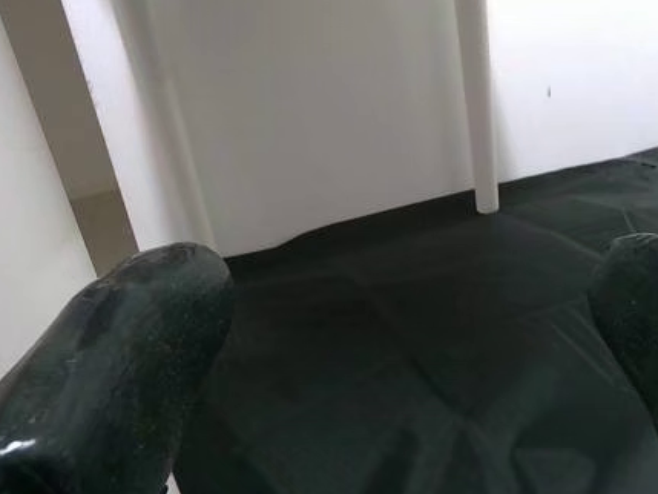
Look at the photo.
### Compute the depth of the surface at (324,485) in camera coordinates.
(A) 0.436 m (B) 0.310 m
B

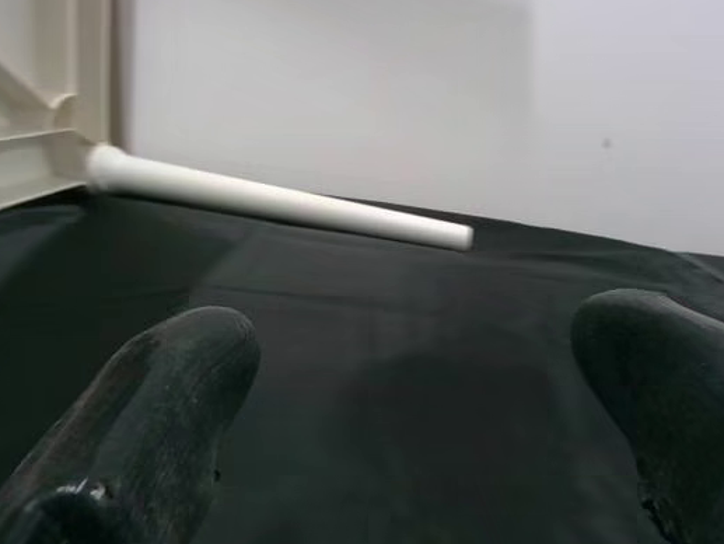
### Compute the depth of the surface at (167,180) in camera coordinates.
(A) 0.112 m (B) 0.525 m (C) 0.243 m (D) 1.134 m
B

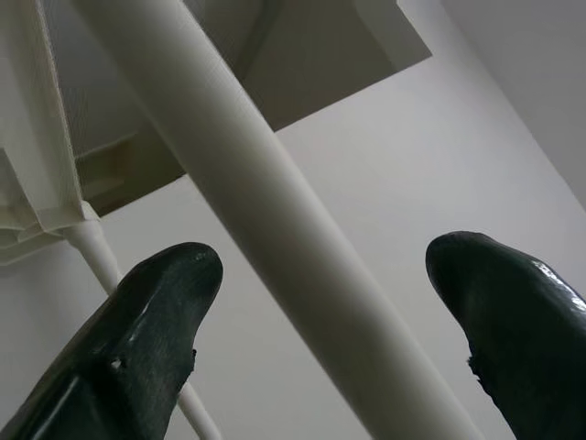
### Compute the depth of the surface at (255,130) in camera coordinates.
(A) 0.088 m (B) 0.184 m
A

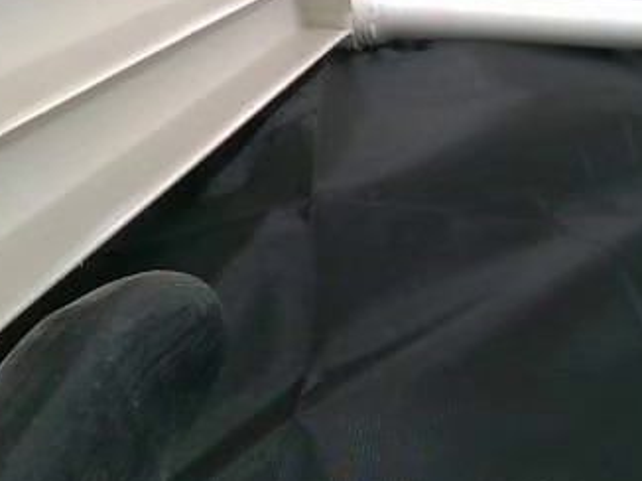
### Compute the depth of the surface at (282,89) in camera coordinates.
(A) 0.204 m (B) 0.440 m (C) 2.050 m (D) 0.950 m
B

